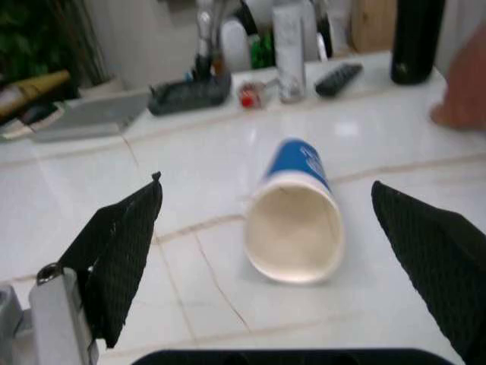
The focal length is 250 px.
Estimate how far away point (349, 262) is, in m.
0.27
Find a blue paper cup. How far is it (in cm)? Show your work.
Position in the image: (284, 201)
Opposite edges: (249, 211), (339, 211)
Span in the image = 339 - 249 = 90 px
Real span ~ 9.0 cm
Depth = focal length * real span / span in the image = 250 * 9.0 / 90 = 25.0 cm
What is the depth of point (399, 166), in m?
0.36
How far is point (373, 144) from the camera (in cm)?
41.2
